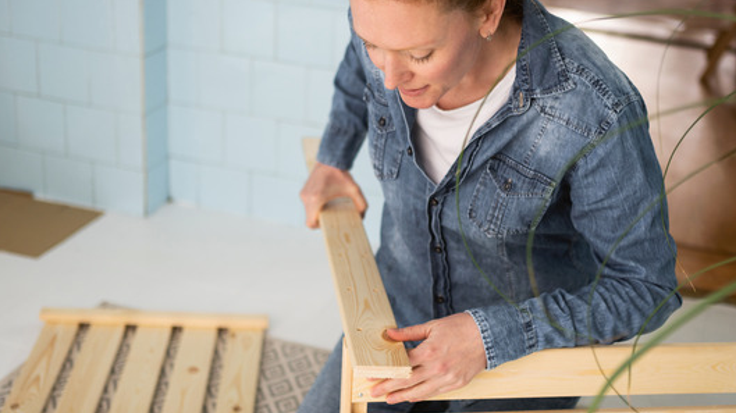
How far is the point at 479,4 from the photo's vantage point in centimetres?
137

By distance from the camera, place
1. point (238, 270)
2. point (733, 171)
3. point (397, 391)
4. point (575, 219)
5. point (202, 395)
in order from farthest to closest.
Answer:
point (733, 171)
point (238, 270)
point (202, 395)
point (575, 219)
point (397, 391)

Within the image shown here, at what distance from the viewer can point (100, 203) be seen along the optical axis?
11.3 feet

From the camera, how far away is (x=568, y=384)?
125 cm

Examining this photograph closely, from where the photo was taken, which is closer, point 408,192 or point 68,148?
point 408,192

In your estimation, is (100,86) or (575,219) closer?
(575,219)

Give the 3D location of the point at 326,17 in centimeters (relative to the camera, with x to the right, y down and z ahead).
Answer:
(-13, -60, 308)

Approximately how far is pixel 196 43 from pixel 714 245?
6.40 feet

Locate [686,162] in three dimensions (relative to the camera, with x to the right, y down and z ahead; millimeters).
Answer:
(1380, -193, 4171)

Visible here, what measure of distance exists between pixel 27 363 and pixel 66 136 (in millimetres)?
1105

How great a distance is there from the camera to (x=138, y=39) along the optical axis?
125 inches

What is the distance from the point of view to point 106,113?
332 cm

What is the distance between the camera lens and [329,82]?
3.16 m

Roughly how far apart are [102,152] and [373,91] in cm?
190

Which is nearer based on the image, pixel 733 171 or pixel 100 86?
pixel 100 86

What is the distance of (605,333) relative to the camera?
1.36 metres

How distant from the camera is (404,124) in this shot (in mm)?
1632

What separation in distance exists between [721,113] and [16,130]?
131 inches

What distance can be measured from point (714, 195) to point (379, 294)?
9.31ft

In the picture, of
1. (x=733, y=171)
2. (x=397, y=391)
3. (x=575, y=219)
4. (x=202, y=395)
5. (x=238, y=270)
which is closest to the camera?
(x=397, y=391)

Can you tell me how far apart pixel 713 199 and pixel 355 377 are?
9.84 feet

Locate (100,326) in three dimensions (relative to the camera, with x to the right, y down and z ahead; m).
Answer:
(-0.74, 0.33, 2.73)

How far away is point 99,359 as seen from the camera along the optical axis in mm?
2580
